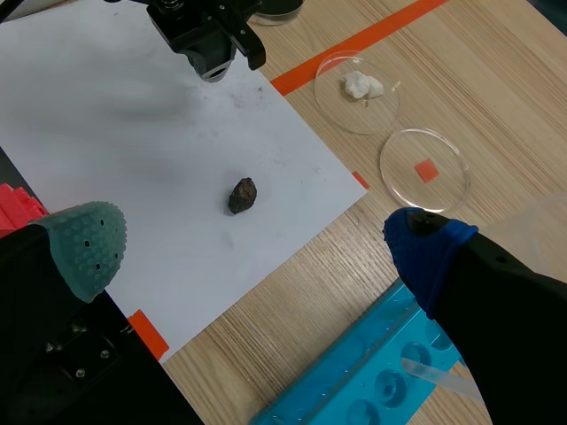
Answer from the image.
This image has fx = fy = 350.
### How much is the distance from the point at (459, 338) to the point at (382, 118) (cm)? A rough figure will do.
Around 29 centimetres

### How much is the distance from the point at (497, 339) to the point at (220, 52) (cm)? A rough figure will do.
Around 22 centimetres

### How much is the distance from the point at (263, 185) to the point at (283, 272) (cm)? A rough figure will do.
Around 7 centimetres

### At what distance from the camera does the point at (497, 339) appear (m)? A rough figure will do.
Around 0.07 metres

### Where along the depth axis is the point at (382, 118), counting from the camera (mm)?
Around 339 millimetres

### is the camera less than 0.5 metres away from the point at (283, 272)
Yes

